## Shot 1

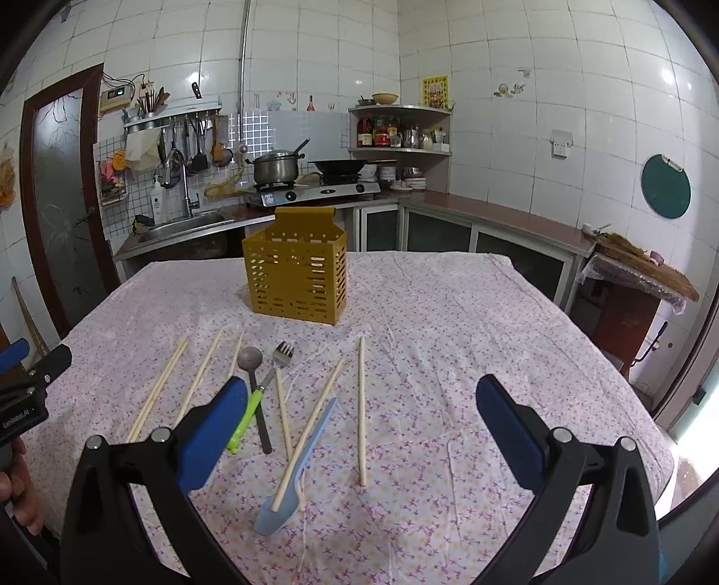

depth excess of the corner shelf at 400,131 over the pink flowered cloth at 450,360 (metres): 1.459
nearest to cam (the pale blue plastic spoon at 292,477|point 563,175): pale blue plastic spoon at 292,477
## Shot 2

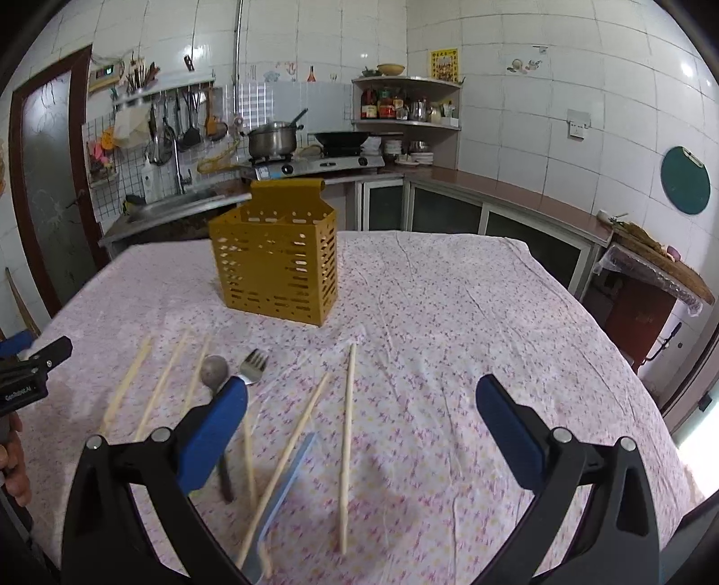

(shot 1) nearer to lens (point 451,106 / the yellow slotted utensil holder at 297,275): yellow slotted utensil holder at 297,275
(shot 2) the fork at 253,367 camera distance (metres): 0.281
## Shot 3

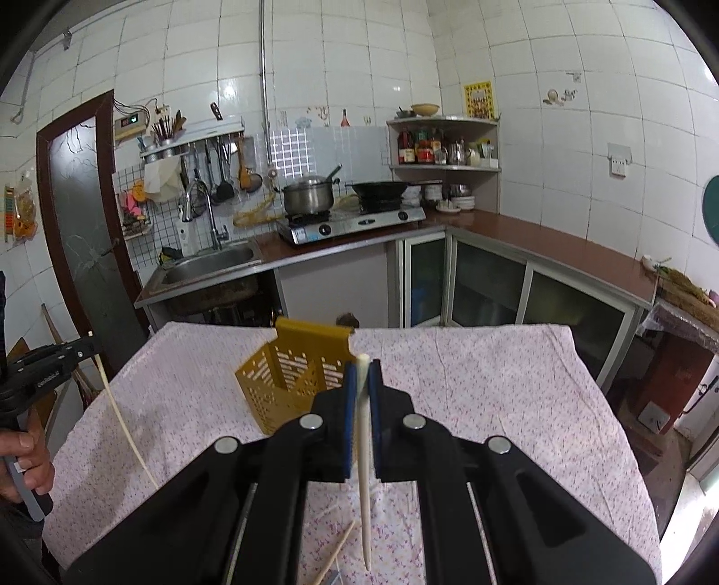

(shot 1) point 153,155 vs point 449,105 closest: point 153,155
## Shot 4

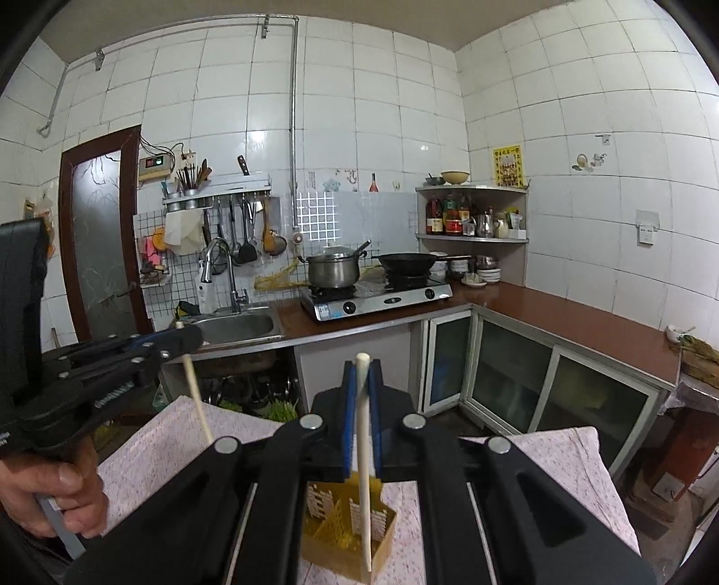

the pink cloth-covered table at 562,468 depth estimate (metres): 0.348
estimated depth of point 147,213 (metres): 1.130
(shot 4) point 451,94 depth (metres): 1.679
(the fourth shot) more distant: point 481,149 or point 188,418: point 481,149
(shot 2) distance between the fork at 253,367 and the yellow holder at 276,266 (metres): 0.120
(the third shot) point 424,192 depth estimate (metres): 1.837
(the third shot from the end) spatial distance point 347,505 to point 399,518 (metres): 0.040
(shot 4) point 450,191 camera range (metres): 1.636
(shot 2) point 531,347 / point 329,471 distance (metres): 0.281
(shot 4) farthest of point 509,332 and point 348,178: point 348,178
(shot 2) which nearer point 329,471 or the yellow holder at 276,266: point 329,471
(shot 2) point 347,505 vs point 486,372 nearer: point 347,505
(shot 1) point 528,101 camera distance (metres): 1.146
